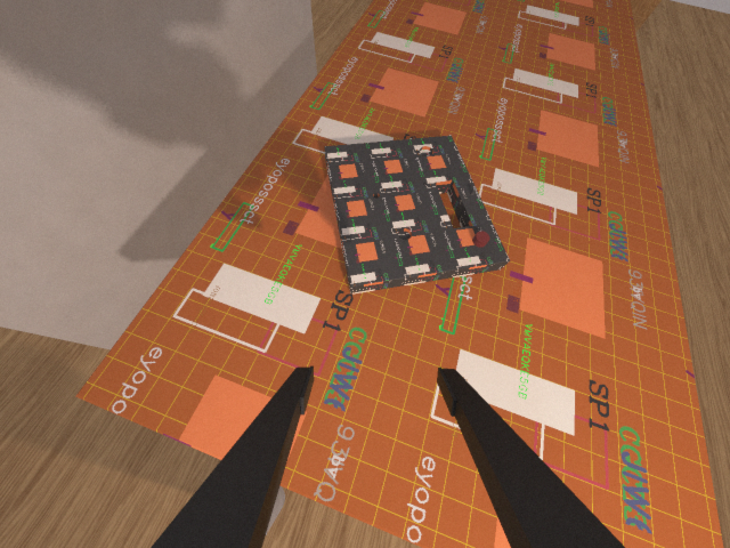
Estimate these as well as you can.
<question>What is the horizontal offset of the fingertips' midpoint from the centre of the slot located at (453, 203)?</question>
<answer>8.1 in</answer>
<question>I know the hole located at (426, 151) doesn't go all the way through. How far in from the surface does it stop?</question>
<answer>0.2 in</answer>
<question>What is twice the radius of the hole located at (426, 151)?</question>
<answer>0.7 in</answer>
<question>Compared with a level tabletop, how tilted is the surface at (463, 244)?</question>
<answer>0 degrees</answer>
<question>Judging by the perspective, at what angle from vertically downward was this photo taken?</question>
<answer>25 degrees</answer>
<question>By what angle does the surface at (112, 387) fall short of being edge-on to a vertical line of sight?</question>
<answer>90 degrees</answer>
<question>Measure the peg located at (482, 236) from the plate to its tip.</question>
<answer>0.3 in</answer>
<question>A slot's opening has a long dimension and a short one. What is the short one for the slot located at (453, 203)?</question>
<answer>0.9 in</answer>
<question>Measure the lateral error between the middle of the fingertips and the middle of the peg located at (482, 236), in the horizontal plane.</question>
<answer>7.0 in</answer>
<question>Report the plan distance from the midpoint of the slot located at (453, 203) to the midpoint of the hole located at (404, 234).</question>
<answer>2.7 in</answer>
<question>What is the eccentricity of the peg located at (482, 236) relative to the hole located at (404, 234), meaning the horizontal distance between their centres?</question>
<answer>3.0 in</answer>
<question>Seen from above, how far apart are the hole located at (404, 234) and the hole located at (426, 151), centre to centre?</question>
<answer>4.9 in</answer>
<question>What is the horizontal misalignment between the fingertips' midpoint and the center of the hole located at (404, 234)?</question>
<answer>5.7 in</answer>
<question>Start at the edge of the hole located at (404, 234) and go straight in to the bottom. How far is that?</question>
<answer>0.2 in</answer>
